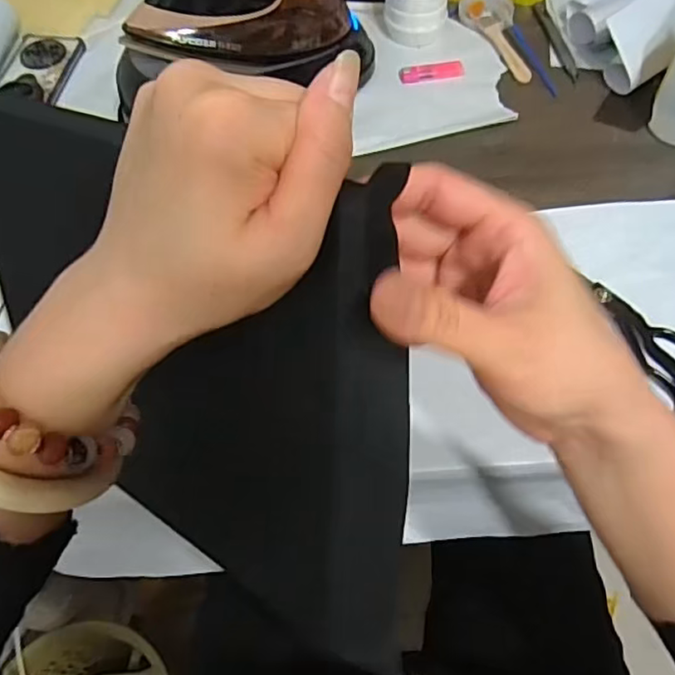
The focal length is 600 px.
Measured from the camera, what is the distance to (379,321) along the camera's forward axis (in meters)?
0.19

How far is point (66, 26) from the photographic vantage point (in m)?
0.81

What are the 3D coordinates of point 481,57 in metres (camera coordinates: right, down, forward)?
(0.182, -0.350, 0.726)

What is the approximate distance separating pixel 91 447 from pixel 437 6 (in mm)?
669

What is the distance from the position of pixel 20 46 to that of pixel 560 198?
26.64 inches

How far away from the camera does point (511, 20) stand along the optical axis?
2.442ft

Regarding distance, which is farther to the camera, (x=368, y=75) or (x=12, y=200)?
(x=368, y=75)

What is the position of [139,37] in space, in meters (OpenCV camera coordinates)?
(-0.192, -0.292, 0.583)

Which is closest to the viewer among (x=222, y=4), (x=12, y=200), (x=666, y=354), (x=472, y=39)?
(x=12, y=200)

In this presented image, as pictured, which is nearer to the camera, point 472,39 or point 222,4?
point 222,4

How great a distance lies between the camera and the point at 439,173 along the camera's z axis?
0.751 feet

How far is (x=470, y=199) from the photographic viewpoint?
0.23 m

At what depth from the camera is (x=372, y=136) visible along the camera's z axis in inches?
26.05

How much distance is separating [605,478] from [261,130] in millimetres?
202

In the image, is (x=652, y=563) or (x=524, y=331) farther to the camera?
(x=652, y=563)

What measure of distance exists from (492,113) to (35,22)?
1.968ft

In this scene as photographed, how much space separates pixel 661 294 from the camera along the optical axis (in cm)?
54.8

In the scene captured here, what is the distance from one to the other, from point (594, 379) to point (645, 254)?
0.40 meters

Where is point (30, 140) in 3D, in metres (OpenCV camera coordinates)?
(-0.199, -0.129, 0.398)

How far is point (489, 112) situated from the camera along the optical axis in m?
0.68

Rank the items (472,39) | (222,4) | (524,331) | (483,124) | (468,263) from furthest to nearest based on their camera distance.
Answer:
(472,39)
(483,124)
(222,4)
(468,263)
(524,331)

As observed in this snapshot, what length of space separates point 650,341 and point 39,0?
0.87m

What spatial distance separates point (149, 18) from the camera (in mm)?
576
